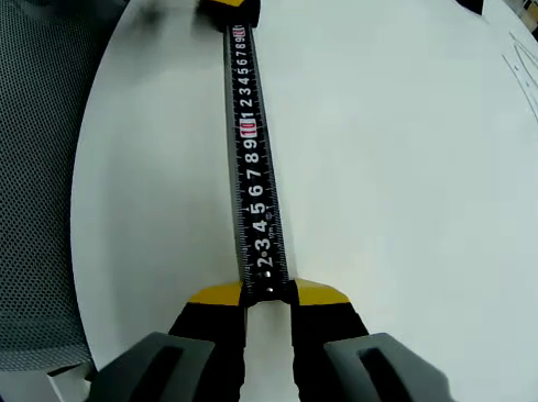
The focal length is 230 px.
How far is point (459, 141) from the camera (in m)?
0.146
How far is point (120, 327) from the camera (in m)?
0.117
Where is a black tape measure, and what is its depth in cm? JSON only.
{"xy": [256, 207], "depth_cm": 12.5}
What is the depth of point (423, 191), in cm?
13.7
